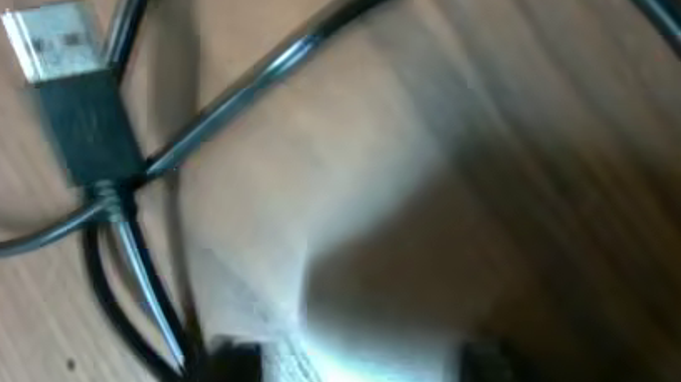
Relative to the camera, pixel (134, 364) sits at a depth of 14 centimeters.
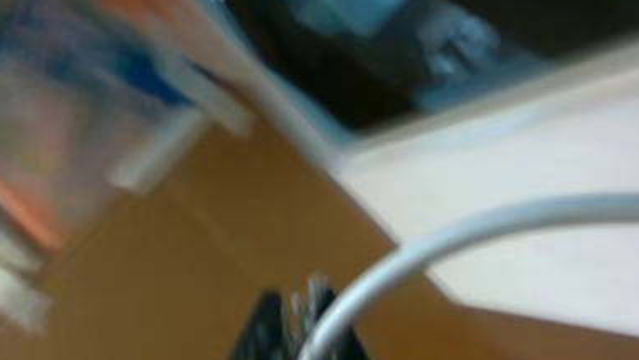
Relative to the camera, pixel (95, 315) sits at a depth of 82 centimeters.
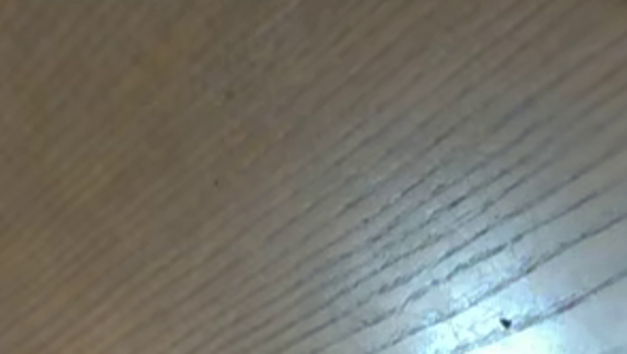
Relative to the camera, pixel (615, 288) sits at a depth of 18 centimeters.
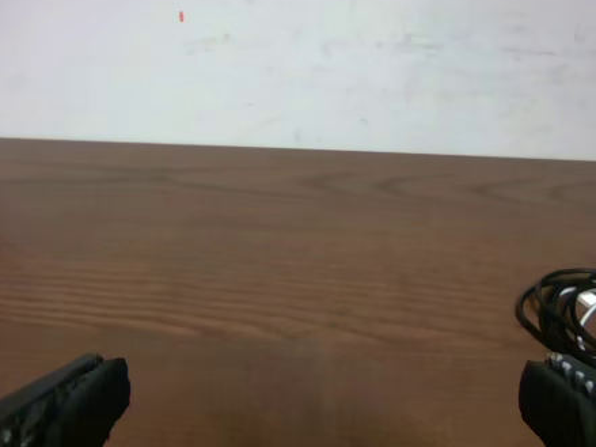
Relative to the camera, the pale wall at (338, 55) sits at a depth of 54 centimeters.
